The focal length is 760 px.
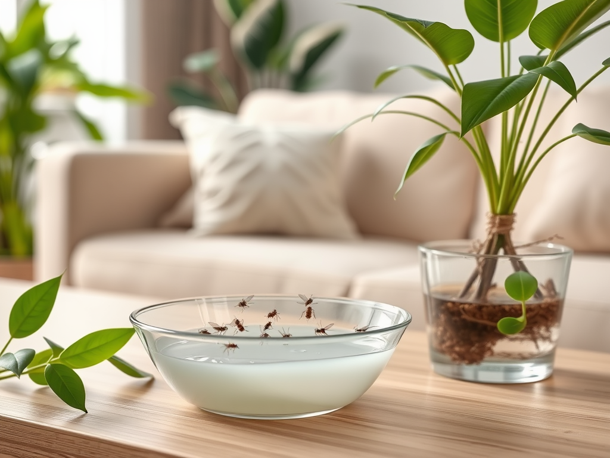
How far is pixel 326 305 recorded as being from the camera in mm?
819

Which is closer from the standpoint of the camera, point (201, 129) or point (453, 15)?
point (201, 129)

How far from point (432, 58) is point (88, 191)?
1.65 metres

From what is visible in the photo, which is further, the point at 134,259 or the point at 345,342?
the point at 134,259

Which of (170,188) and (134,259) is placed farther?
(170,188)

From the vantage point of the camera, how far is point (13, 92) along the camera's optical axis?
287cm

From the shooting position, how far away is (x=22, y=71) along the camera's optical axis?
2762mm

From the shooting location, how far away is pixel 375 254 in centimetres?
185

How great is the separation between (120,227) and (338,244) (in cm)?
71

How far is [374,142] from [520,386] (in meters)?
1.44

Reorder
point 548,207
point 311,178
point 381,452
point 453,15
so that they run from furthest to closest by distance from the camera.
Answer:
1. point 453,15
2. point 311,178
3. point 548,207
4. point 381,452

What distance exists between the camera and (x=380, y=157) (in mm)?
2172

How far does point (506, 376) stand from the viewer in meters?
0.82

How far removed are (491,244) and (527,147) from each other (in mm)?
116

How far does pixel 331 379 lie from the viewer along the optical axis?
67cm

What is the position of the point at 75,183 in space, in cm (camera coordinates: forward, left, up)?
(217, 65, 13)

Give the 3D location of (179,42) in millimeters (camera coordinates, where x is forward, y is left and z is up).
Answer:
(3727, 614, 912)

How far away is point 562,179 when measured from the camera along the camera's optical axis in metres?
1.77

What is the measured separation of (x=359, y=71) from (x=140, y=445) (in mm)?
3186

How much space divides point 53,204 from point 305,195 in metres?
0.73

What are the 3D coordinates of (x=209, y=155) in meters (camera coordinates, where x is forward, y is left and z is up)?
(2.20, 0.28, 0.21)

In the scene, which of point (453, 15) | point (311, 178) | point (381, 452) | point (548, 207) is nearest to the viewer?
point (381, 452)

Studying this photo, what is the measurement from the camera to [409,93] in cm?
309
